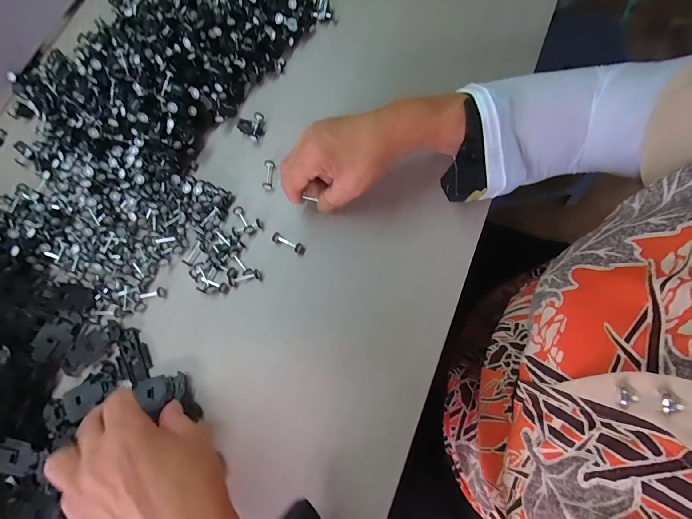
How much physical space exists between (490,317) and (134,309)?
1.284 feet

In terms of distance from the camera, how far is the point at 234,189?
0.389 m

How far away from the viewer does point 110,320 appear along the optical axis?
357 mm

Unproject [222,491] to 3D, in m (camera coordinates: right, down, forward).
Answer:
(-0.079, 0.148, 0.227)

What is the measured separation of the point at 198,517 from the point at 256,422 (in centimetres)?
12.5

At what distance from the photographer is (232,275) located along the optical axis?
0.358 m

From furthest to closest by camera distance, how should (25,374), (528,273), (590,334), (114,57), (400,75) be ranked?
1. (400,75)
2. (528,273)
3. (114,57)
4. (25,374)
5. (590,334)

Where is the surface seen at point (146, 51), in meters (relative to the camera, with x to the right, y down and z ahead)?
(-0.210, -0.219, 0.374)

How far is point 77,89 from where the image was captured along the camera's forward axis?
0.392 m

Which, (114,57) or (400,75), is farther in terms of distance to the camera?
(400,75)

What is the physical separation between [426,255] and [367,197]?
0.282ft

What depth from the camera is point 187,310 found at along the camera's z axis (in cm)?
35.9

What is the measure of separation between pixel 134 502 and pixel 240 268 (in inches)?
8.03

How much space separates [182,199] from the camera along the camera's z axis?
0.382m

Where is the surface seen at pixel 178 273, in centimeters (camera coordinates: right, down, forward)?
(-17.3, 1.5, 36.8)

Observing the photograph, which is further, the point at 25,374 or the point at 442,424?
the point at 442,424

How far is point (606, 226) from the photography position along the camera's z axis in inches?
10.65

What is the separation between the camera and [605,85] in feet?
1.037

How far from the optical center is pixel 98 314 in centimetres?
36.0

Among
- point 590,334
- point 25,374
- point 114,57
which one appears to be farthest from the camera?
point 114,57

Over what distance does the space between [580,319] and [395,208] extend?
0.611 feet

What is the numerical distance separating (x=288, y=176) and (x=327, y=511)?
0.290 m
